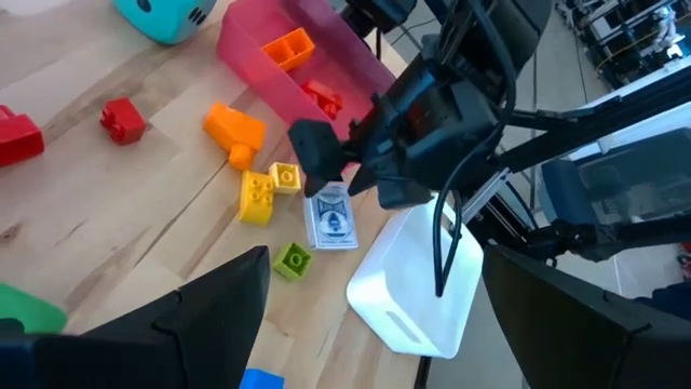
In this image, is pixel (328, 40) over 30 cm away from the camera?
Yep.
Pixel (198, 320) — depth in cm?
6.5
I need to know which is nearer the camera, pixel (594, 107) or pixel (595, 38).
pixel (594, 107)
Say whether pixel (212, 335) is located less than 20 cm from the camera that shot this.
Yep.
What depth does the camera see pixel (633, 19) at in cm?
461.9
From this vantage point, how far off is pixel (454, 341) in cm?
42.3
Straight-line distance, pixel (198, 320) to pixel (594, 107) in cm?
63.1
